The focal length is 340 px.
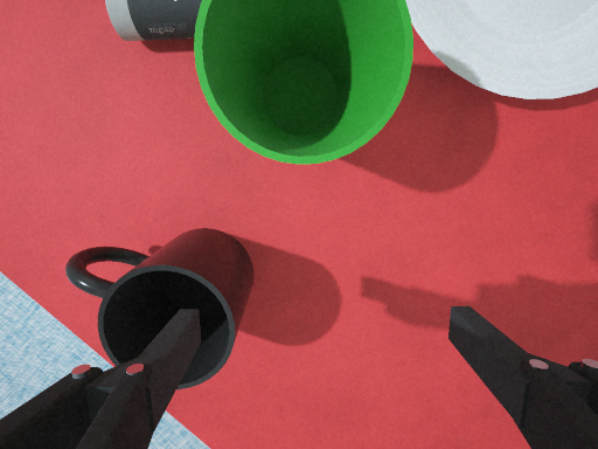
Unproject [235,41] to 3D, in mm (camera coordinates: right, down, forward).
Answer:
(-29, -82, 155)

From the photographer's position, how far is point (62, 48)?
226 mm

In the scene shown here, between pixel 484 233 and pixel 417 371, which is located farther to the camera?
pixel 417 371

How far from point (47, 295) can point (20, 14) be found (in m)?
0.19

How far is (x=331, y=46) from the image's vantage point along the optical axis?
0.636 ft

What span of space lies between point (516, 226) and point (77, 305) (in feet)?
1.11

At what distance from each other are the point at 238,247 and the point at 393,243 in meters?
0.11

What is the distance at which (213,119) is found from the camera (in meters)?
0.24

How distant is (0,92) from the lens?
23.2 cm

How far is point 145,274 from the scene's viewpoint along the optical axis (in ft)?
0.73

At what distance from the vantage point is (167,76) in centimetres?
23.0

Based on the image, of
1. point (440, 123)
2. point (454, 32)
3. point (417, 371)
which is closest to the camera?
point (454, 32)

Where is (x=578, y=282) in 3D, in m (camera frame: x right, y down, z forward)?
(0.215, 0.044, 0.264)

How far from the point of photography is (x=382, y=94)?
14.3 centimetres

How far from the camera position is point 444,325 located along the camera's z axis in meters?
0.27

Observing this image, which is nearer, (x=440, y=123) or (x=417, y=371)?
(x=440, y=123)

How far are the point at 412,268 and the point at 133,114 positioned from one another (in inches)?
9.01

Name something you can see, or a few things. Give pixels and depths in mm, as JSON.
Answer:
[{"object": "mug", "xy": [168, 294], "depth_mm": 259}, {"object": "battery", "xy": [153, 19], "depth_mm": 196}, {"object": "cup", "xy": [304, 71], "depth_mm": 226}]
